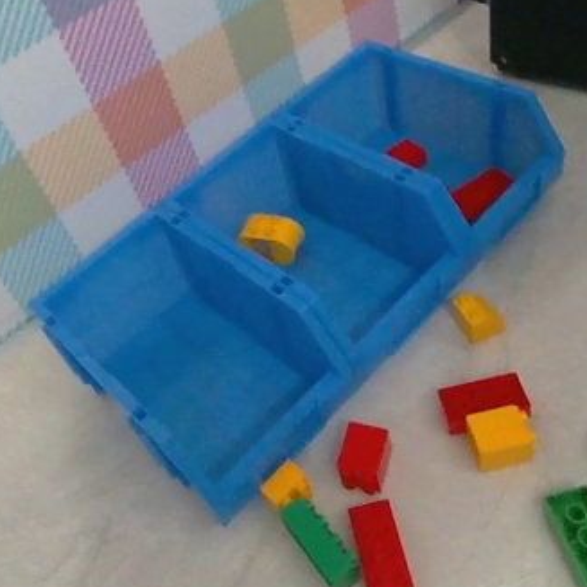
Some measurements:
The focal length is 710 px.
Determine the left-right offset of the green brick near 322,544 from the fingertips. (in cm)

About 5.9 cm right.

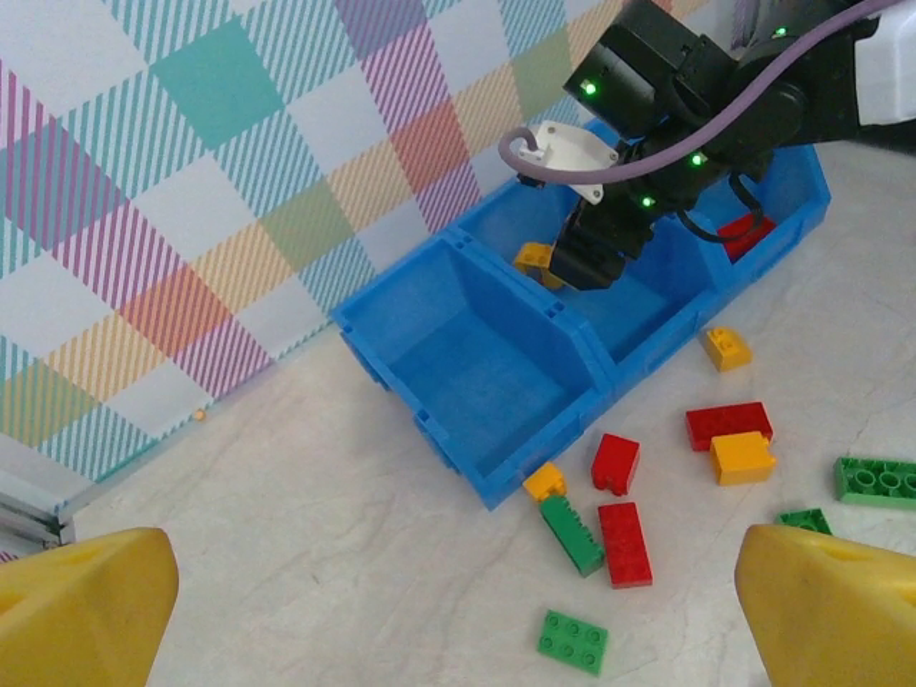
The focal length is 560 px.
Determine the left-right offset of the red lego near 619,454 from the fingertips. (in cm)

About 14.6 cm right.

